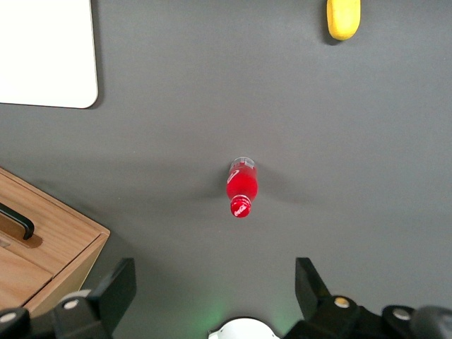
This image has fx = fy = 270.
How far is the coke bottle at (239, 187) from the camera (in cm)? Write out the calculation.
Actual size ≈ 4.8 cm
Edges: (227, 187), (257, 187)
Size in pixels = 257 − 227 = 30 px
Depth = focal length × actual size ÷ size in pixels = 270 × 4.8 ÷ 30 = 43.2 cm
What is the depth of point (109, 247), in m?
0.62
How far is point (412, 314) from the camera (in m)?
0.09
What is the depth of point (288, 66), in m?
0.48
